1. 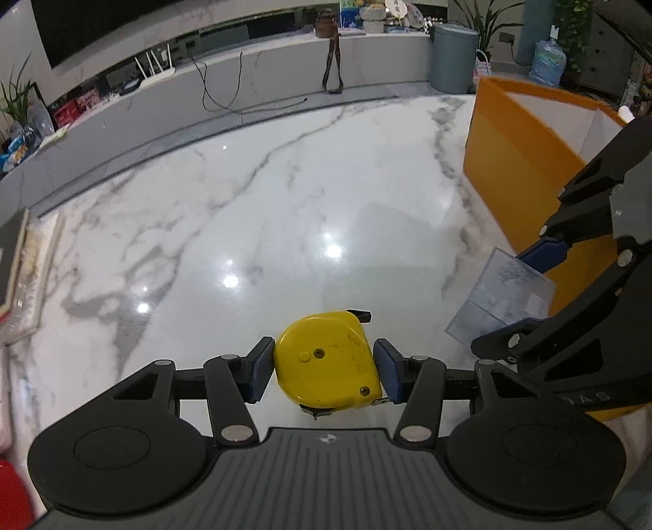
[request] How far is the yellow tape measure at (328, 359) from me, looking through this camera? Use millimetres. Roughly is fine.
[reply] 138 mm
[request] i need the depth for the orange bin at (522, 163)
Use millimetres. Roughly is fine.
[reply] 200 mm
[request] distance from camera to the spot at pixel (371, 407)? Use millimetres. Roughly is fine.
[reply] 178 mm
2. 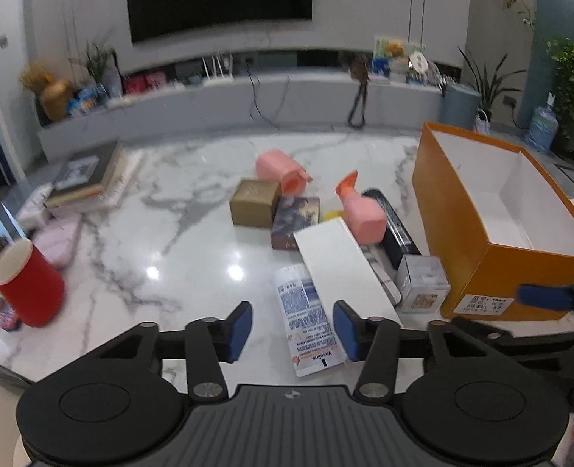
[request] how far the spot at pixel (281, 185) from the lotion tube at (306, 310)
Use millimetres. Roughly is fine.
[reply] 202 mm
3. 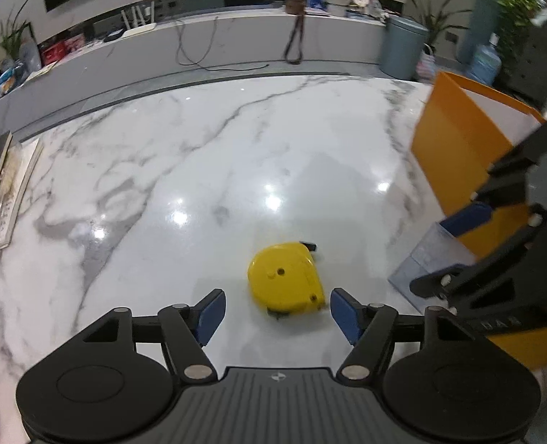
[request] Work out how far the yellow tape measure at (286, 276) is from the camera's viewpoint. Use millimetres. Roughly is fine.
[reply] 183 mm
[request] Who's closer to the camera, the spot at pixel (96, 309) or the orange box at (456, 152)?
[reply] the spot at pixel (96, 309)
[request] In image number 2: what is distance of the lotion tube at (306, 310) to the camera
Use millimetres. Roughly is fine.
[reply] 267 mm
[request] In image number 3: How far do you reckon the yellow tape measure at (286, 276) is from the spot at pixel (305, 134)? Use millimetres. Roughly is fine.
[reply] 195 mm
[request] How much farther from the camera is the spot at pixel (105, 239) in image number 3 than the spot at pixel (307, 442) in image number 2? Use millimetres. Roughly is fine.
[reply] 176 mm
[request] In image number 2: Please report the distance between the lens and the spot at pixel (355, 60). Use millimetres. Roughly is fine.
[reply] 1512 mm
